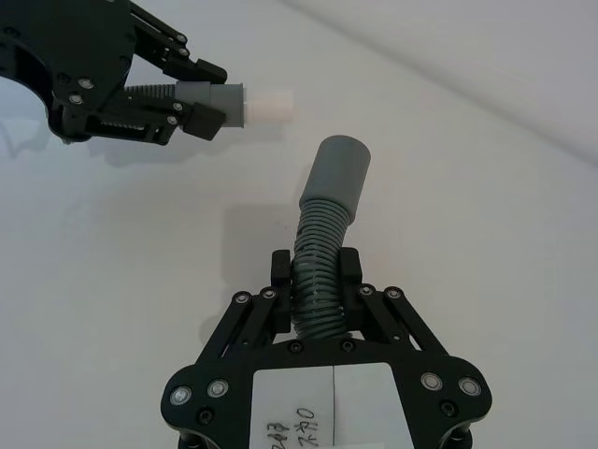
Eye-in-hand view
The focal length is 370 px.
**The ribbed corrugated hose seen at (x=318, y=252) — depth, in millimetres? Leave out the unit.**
163

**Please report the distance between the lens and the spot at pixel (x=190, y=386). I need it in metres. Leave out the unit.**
0.103

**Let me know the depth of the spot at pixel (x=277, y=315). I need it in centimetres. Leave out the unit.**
14.7

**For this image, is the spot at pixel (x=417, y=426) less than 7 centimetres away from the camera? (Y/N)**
N.

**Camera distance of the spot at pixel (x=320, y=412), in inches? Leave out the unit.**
3.7

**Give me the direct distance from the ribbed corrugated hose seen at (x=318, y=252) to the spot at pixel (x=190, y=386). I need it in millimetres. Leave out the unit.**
79

